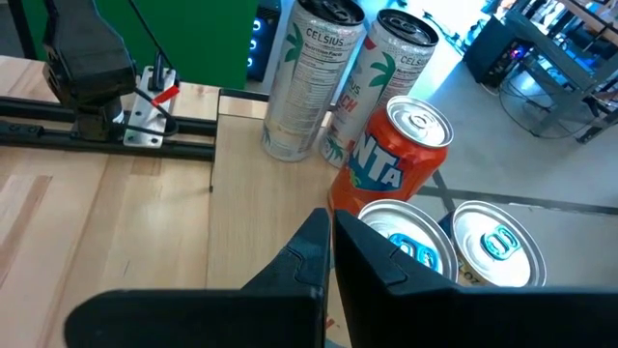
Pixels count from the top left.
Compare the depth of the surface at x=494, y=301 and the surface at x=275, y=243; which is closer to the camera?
The surface at x=494, y=301, by the look of it.
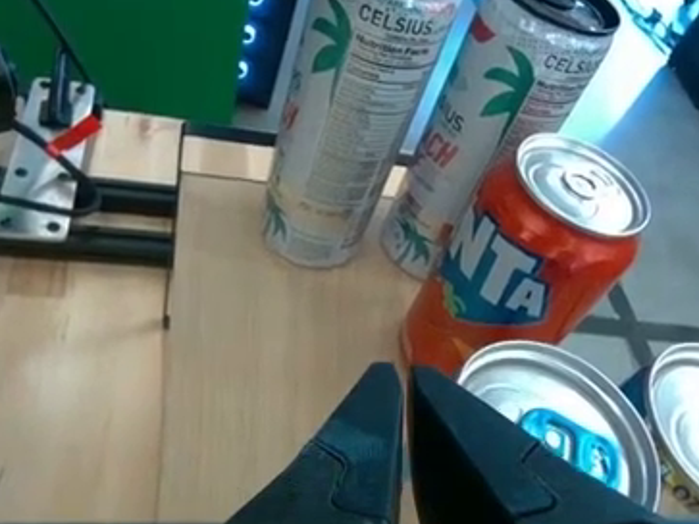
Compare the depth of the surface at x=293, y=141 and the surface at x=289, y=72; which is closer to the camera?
The surface at x=293, y=141, by the look of it.
